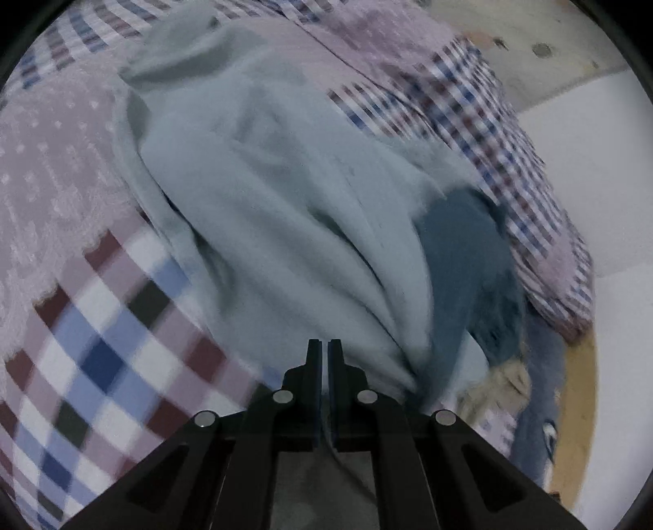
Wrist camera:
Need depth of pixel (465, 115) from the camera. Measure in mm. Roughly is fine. 408
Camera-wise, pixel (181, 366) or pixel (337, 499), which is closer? pixel (181, 366)
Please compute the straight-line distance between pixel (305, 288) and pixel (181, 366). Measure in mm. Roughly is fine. 93
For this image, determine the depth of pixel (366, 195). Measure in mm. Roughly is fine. 179
